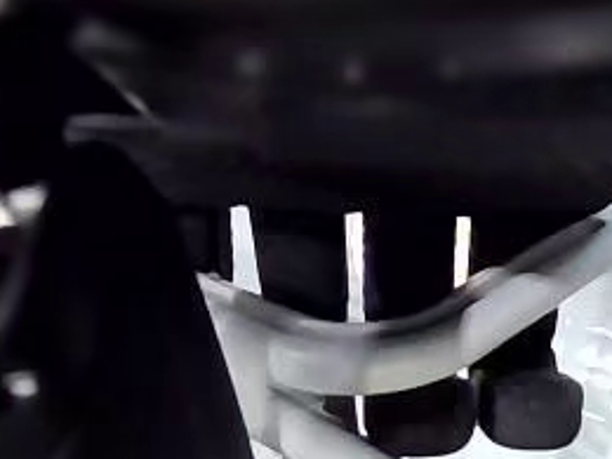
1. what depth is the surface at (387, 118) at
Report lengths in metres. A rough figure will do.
Maybe 0.05 metres.
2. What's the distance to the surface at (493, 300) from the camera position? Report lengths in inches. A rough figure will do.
The camera is 4 inches from the surface at (493, 300).
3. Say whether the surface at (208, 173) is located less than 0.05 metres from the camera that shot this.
No
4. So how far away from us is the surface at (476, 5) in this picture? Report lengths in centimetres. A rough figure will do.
I'd estimate 5 centimetres.
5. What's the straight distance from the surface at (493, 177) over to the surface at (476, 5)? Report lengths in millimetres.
About 20 millimetres apart.
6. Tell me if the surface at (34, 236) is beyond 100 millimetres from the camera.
No
